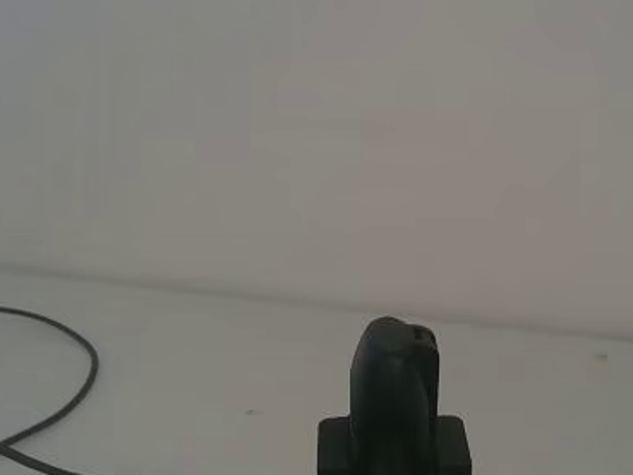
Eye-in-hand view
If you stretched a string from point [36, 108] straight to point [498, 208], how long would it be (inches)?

13.8 inches

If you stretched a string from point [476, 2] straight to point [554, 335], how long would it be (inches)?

9.5 inches

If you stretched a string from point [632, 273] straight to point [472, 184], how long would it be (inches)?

5.3 inches

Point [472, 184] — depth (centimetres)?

48.1 centimetres

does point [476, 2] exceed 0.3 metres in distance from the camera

yes

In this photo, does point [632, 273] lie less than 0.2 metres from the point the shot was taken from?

no

